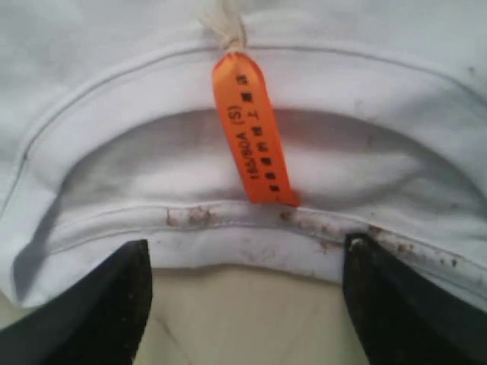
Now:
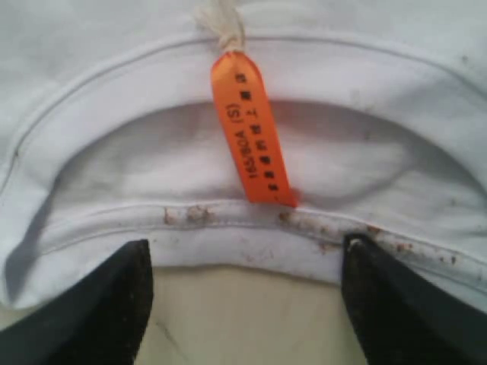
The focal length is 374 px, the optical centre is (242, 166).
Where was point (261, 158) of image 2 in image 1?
[262, 159]
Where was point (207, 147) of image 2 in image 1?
[209, 148]
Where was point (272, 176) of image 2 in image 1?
[273, 177]
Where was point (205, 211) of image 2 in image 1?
[206, 211]
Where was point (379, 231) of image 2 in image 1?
[380, 231]
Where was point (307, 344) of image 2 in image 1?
[309, 342]
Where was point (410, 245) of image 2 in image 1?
[411, 245]
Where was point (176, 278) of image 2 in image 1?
[180, 278]
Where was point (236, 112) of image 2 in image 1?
[237, 113]
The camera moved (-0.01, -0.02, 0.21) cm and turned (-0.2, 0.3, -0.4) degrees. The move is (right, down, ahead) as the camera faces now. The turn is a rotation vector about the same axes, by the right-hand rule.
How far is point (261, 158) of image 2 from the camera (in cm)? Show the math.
Same point in image 1: (262, 159)
Lens distortion: small
Corrected for the turn = (262, 159) rotated by (0.2, -0.3, 0.4) degrees = (260, 158)
Parallax in x = 260 - 261 = -1 px, too small to triangulate
Depth by eye ≈ 10.7 cm
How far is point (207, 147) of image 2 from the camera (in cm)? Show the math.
Same point in image 1: (209, 148)
Lens distortion: small
Corrected for the turn = (209, 148) rotated by (0.2, -0.3, 0.4) degrees = (207, 146)
Parallax in y = 146 - 147 = -1 px, too small to triangulate
Depth by eye ≈ 11.6 cm
